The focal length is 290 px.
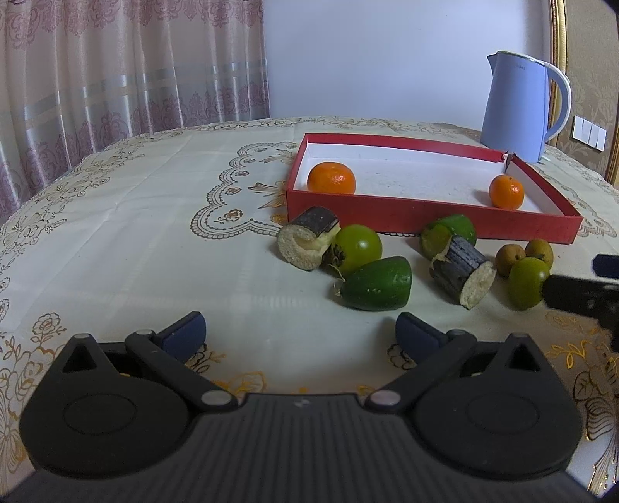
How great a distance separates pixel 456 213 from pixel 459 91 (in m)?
1.014

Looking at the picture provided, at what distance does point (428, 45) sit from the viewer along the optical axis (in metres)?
0.828

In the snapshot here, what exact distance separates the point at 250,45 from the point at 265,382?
4.411ft

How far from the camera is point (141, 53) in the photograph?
2.130 feet

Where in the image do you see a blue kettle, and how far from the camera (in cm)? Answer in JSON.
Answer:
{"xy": [518, 105], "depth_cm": 39.6}

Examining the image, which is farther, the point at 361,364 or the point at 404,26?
the point at 404,26

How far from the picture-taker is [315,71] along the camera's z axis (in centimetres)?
106.3

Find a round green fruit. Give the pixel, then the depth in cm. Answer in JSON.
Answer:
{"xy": [358, 248], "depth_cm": 17.0}

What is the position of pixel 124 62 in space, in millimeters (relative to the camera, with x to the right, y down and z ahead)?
(-516, -527, 591)

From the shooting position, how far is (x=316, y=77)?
3.537ft

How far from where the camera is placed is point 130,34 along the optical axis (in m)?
0.575

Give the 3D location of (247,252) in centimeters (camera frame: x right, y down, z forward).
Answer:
(-4.1, 0.5, 20.8)

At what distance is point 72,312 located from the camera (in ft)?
0.494

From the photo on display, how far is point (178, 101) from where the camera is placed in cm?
81.2

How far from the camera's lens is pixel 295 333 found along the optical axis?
14.7 cm

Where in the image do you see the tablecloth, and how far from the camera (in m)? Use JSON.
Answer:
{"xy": [135, 232], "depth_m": 0.233}

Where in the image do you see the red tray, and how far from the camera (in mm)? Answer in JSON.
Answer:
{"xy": [426, 217], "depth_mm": 208}

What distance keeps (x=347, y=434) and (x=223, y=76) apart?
1247mm

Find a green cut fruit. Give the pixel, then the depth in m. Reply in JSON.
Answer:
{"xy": [377, 284], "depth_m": 0.148}

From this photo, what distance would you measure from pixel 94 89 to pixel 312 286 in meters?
0.860

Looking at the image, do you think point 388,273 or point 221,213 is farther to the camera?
point 221,213

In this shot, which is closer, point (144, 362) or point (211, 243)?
point (144, 362)
